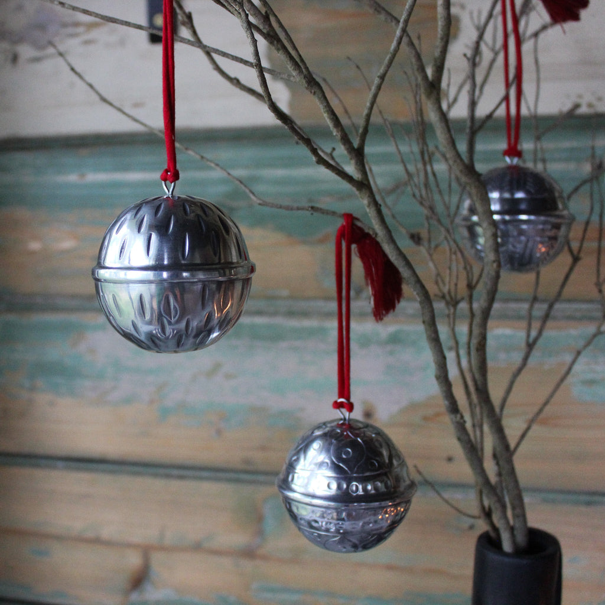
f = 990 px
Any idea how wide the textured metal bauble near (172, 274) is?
~2.6 inches
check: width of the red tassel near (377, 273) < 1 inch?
Yes
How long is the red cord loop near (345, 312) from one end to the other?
~3.8 inches
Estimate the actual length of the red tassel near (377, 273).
~1.8 inches
